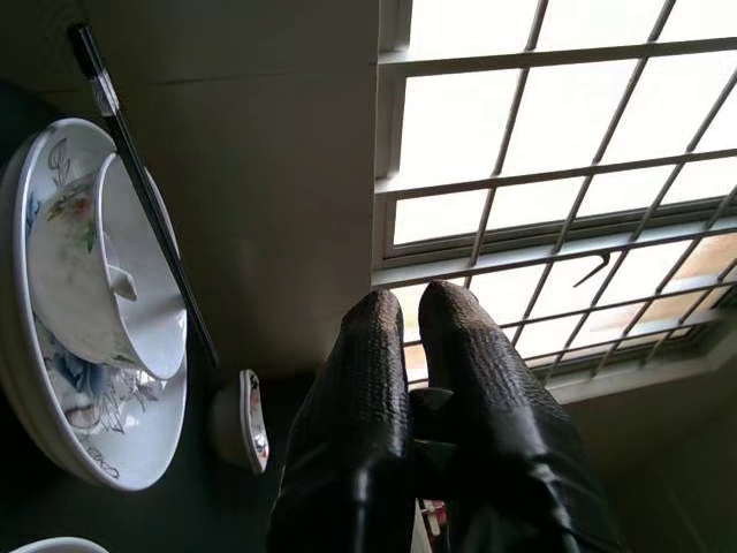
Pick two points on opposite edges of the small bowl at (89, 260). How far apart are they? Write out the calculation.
Actual size ≈ 10.1 cm
Edge pixels: (58, 189), (136, 367)
Size in pixels = √((136 - 58)² + (367 - 189)²) = 194 px
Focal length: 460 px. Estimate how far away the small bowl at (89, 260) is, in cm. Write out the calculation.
Depth = focal length · actual size / size in pixels = 460 · 10.1 / 194 = 23.9 cm
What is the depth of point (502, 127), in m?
0.664
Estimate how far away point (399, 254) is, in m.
0.801
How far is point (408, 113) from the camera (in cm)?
62.4
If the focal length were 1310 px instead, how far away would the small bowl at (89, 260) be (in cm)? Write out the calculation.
Depth = focal length · actual size / size in pixels = 1310 · 10.1 / 194 = 68.2 cm
